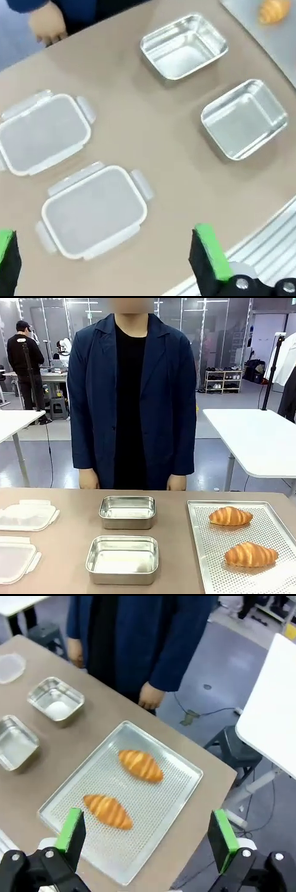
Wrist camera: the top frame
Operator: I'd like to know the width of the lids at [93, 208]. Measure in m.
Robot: 0.160 m
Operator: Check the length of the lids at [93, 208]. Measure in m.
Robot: 0.236 m
